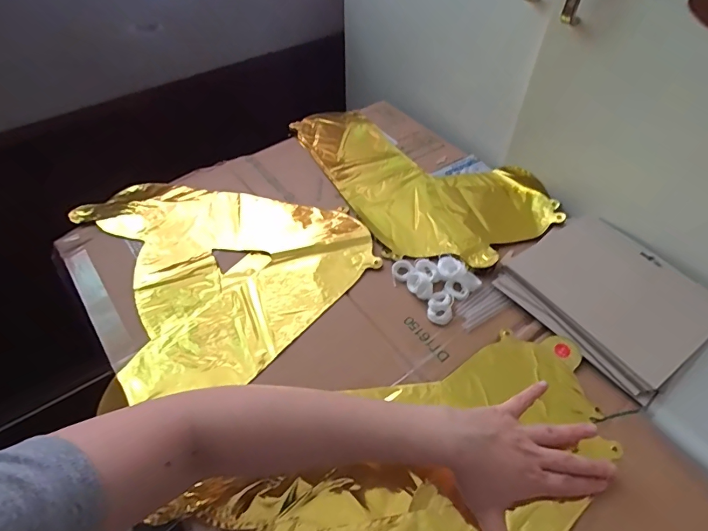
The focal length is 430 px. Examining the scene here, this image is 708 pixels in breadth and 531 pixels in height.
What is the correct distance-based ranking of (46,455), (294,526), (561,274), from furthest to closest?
(561,274)
(294,526)
(46,455)

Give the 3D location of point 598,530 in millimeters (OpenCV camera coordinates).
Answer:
(206, 223, 365)

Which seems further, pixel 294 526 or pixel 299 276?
pixel 299 276

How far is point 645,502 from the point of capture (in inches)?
14.99

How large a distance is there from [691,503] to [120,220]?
70.4 cm

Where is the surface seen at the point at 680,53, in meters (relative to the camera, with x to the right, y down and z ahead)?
(0.411, -0.267, 0.545)

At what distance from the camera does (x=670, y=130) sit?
1.890 ft

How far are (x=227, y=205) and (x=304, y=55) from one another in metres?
0.594

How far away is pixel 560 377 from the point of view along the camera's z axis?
0.445m

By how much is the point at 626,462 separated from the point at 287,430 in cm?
31.6

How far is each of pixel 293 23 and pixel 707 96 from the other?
1.043 meters

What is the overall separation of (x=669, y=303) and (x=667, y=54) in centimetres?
32.1

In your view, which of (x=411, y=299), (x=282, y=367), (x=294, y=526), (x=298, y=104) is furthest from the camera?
(x=298, y=104)

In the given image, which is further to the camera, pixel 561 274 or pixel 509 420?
pixel 561 274

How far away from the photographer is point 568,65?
526mm

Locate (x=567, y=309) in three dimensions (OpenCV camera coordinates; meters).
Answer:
(0.308, 0.063, 0.627)

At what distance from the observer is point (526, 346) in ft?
1.539

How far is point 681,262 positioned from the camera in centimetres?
58.8

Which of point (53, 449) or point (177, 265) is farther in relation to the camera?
point (177, 265)

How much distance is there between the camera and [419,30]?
3.327 feet

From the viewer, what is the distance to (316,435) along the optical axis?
32.0 cm

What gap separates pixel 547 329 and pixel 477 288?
0.290 ft

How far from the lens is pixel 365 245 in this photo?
0.555 metres
